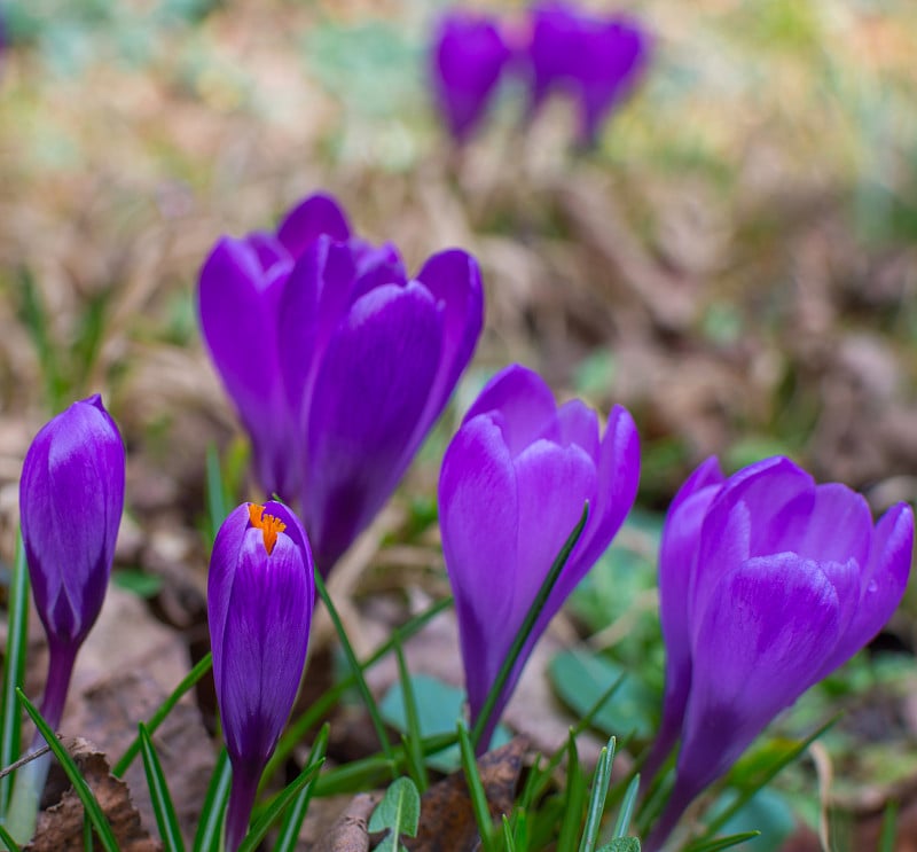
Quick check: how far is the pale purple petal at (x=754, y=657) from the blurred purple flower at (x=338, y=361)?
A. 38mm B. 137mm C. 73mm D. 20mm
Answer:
C.
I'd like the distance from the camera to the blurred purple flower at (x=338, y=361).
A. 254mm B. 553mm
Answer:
A.
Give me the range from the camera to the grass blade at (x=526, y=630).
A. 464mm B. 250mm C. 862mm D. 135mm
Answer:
B.
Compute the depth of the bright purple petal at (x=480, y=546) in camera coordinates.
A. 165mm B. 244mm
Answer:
B.
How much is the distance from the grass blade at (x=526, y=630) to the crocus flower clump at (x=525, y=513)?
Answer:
19mm
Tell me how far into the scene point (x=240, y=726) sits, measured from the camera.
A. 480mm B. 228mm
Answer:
B.
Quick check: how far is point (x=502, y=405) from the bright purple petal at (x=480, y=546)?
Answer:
21mm
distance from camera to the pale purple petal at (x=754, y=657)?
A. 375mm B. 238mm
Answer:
B.
